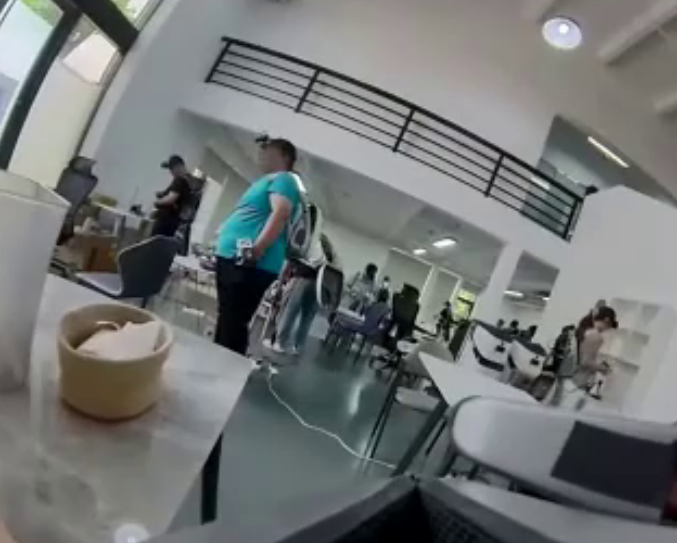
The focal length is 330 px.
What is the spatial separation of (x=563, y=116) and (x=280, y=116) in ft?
15.28

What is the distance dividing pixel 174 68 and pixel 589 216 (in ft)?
21.19

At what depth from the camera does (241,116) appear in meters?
4.81

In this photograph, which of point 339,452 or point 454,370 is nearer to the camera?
point 454,370

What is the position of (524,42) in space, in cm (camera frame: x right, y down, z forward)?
(298.6, -413.7, 461.8)

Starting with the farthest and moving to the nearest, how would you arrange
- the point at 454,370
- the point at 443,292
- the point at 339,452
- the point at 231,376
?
the point at 443,292 > the point at 339,452 > the point at 454,370 > the point at 231,376

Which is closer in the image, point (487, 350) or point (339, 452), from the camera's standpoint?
point (339, 452)

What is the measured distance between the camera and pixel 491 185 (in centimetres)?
473.7

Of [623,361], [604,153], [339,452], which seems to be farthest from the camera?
[604,153]

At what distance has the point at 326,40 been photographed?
4889 mm

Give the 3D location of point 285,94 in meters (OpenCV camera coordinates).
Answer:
(-0.868, -2.690, 4.868)

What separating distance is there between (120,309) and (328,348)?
401.7 cm

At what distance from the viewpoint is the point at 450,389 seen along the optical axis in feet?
3.85

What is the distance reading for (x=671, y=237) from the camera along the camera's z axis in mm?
2499

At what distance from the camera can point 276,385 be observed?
8.412ft

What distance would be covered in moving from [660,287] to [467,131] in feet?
11.58

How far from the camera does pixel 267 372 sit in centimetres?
279.0

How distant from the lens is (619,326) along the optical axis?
2670 millimetres

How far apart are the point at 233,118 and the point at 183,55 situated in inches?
46.32

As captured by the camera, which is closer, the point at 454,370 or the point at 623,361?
the point at 454,370

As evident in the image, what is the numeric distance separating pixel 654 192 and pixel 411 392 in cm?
701.0

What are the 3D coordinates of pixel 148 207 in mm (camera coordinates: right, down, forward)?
(-3013, -1046, 5065)

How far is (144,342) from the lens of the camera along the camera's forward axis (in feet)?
1.52
